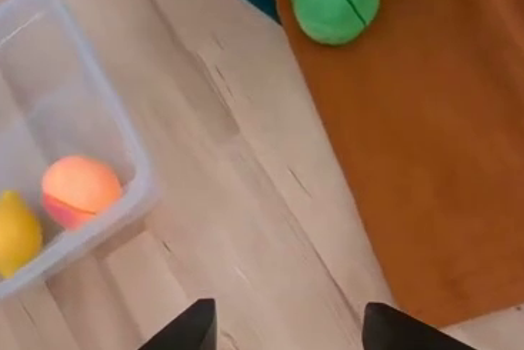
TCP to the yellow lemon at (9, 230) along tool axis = 206 mm
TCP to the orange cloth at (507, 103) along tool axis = 186 mm
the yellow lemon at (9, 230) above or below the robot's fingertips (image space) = above
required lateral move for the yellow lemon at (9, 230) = left
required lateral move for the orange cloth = right
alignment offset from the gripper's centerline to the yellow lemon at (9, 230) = left by 169 mm and down by 48 mm
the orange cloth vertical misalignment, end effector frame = up by 38 mm
